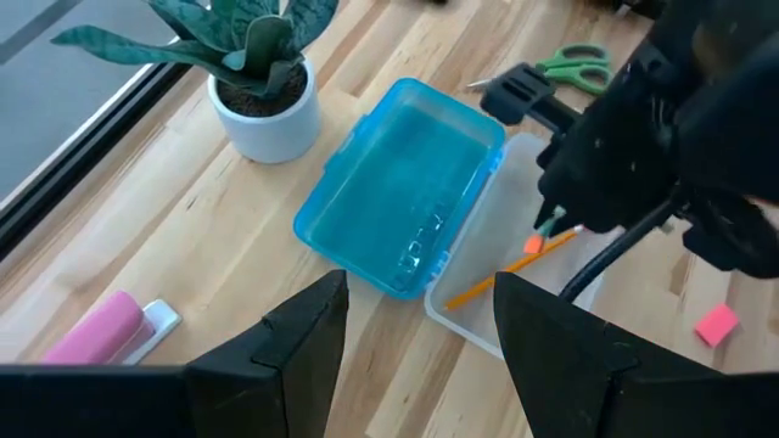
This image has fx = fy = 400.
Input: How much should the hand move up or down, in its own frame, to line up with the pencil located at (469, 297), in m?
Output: 0.139 m down
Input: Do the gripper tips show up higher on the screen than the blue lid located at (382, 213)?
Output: no
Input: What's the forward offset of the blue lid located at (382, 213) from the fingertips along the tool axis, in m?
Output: about 0.281 m
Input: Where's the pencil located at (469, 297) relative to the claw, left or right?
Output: right
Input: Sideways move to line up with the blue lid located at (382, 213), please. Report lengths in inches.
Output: 0.8 in to the left
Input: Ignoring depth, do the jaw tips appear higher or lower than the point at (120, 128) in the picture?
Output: lower
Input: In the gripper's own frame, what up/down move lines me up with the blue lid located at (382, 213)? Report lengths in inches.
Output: 2.8 in down
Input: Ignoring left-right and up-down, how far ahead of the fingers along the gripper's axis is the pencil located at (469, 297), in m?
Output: about 0.231 m
